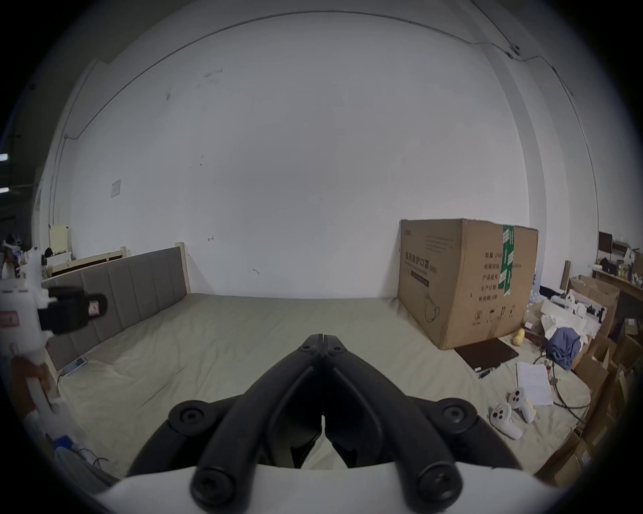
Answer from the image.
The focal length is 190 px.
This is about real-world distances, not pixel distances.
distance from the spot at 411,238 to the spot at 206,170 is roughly 55 in
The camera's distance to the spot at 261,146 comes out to 42 in.
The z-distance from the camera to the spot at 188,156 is 42 in.
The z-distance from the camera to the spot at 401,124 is 39 in.
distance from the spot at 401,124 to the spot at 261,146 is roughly 37 in
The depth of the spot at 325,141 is 41 in.
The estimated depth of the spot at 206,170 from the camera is 43 in.
